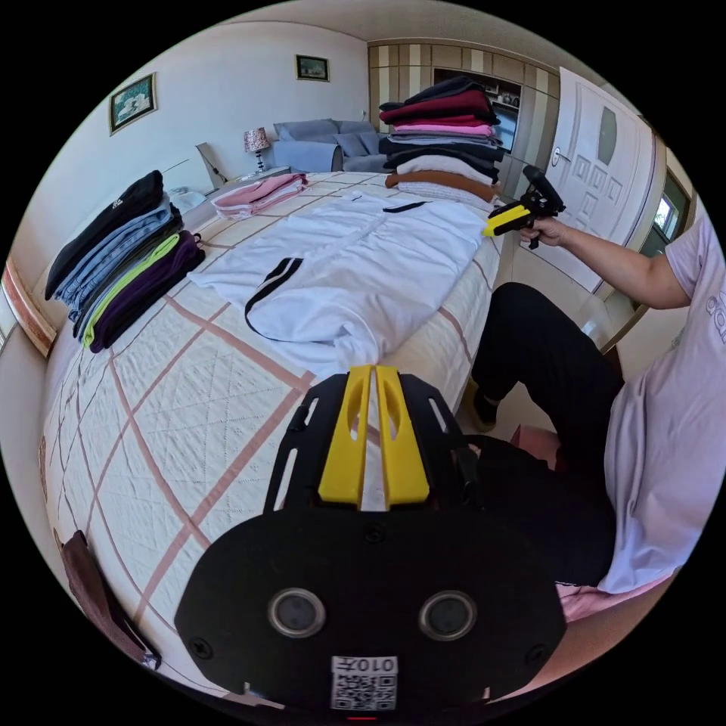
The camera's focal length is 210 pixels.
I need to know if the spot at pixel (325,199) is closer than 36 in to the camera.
yes
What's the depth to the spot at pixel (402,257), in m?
0.313 m
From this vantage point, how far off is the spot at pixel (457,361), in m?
0.255 m
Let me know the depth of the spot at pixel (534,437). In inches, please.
16.4 in
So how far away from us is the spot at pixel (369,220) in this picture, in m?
0.395 m
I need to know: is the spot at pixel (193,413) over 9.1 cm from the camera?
yes
